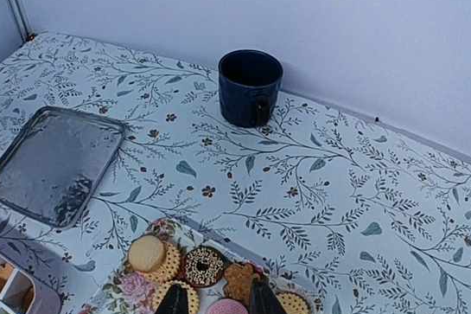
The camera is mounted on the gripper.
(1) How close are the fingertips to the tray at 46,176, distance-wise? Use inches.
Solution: Approximately 14.4 in.
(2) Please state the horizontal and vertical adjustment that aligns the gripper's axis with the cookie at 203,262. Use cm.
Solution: 1.3 cm left, 14.5 cm down.
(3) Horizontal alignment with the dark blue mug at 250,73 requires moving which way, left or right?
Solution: Right.
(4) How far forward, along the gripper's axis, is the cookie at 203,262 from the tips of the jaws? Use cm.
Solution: Approximately 14.6 cm.
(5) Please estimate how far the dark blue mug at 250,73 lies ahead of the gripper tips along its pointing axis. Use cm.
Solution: Approximately 37.9 cm.
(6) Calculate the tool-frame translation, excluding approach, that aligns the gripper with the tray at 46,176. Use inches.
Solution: 9.4 in left, 4.4 in down.
